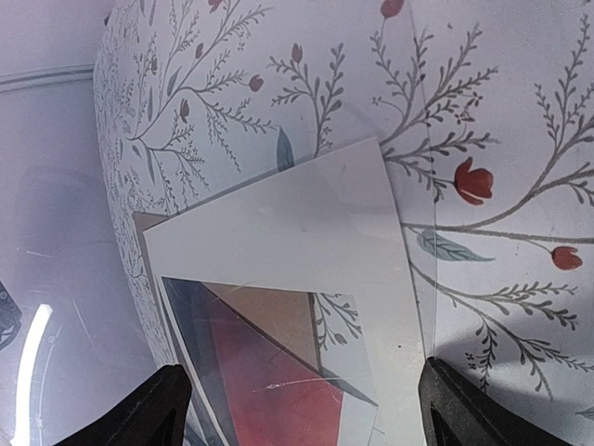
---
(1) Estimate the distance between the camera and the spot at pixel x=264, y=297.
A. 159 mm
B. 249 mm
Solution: A. 159 mm
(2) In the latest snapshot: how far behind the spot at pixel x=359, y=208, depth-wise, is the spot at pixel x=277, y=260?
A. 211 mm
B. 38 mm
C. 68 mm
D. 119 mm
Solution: B. 38 mm
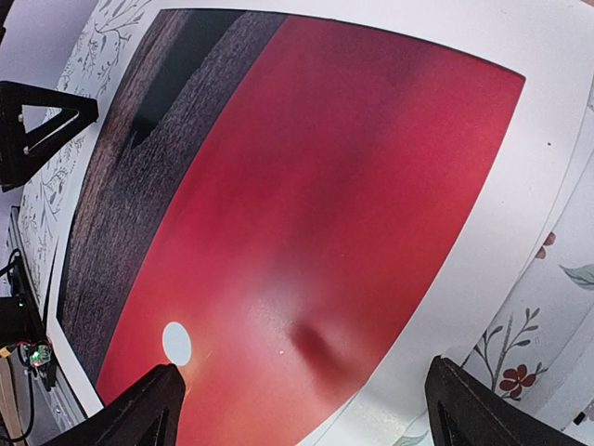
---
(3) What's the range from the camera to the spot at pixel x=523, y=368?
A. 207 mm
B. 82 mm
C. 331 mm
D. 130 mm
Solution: B. 82 mm
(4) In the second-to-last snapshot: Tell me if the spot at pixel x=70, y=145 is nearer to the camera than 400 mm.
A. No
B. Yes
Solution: A. No
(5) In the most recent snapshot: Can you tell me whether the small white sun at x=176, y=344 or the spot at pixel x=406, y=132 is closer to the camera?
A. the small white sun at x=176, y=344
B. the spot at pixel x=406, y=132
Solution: B. the spot at pixel x=406, y=132
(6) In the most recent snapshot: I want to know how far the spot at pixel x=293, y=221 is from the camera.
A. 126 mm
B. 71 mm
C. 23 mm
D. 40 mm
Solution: A. 126 mm
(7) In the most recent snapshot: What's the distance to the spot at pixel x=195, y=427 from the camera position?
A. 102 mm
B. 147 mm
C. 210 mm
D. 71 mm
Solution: B. 147 mm
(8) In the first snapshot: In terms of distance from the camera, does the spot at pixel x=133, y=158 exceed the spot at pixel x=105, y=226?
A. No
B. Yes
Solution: A. No
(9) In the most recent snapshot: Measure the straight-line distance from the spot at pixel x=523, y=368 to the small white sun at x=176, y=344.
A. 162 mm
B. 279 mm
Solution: A. 162 mm
